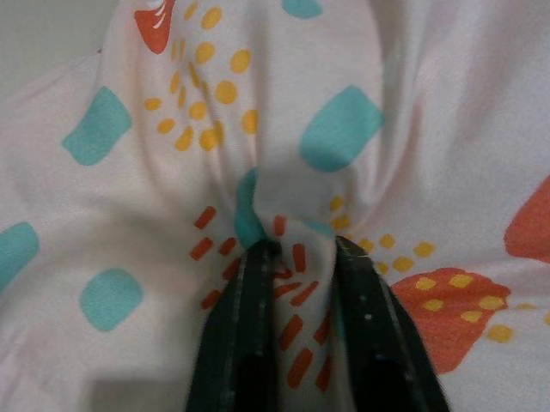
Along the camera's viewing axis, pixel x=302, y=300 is 8.4 cm out.
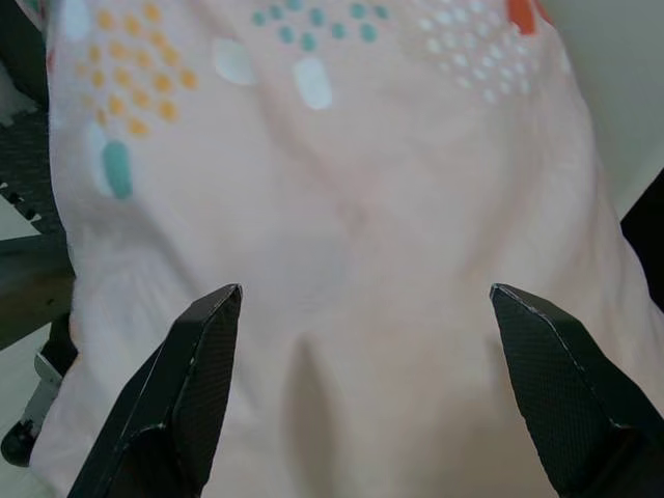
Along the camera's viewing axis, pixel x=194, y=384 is 7.5 cm out.
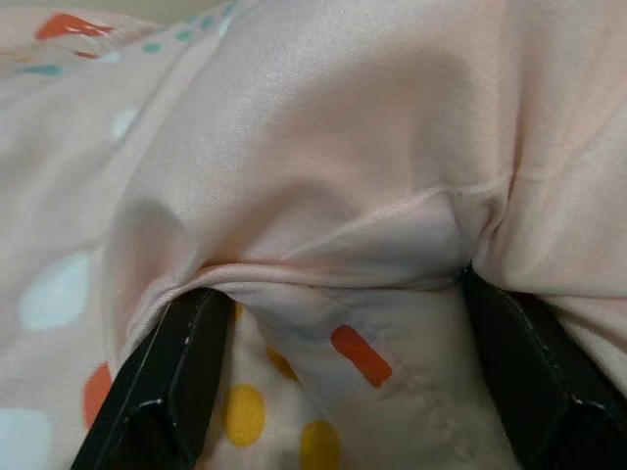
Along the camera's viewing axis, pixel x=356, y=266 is 8.2 cm out.
